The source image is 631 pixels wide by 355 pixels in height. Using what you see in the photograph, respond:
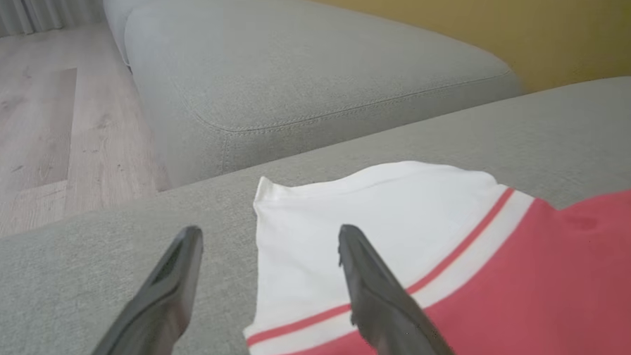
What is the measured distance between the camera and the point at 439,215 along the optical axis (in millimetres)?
196

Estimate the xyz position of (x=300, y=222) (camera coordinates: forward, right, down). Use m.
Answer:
(0.198, -0.009, 0.026)

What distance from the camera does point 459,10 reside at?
2.415 feet

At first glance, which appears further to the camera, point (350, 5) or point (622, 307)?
point (350, 5)

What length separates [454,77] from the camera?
0.55 meters

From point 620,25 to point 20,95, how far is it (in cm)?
196.5

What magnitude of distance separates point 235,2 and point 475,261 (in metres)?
0.98

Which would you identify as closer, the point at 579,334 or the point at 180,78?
the point at 579,334

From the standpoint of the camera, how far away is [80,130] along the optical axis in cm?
110.8

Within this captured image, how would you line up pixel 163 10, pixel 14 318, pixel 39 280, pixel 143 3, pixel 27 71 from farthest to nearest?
pixel 27 71
pixel 143 3
pixel 163 10
pixel 39 280
pixel 14 318

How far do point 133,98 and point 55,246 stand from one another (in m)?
1.36

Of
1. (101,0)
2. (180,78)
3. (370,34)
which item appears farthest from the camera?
(101,0)

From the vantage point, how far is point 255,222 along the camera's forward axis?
20.0cm

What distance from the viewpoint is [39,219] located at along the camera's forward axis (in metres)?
0.72

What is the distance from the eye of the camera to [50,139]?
105.2cm

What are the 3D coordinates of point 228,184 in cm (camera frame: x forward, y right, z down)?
(23.9, -6.1, 0.5)

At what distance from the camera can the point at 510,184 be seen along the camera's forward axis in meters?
0.23

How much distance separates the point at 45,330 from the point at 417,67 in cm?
54.1

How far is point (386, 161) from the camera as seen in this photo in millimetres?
265

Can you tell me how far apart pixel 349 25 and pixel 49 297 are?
2.253 feet

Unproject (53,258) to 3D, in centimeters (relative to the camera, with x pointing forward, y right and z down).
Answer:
(17.2, -14.7, 4.5)

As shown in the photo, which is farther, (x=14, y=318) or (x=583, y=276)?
(x=583, y=276)

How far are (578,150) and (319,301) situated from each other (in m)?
0.24
